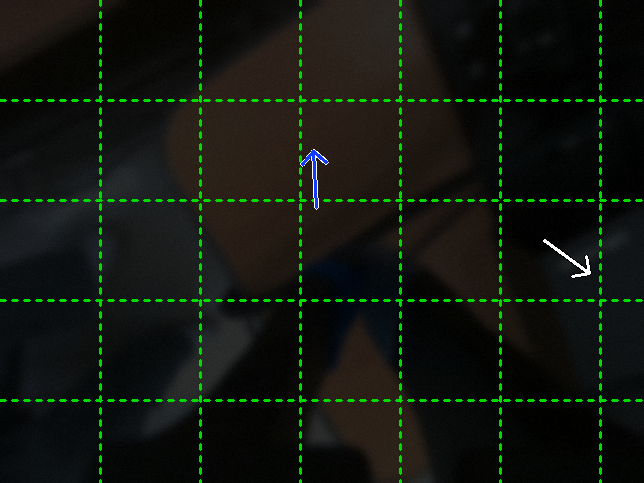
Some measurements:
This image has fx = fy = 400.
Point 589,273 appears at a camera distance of 12.4 in.
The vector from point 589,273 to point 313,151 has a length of 9.6 in.
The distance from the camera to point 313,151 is 13.1 in.
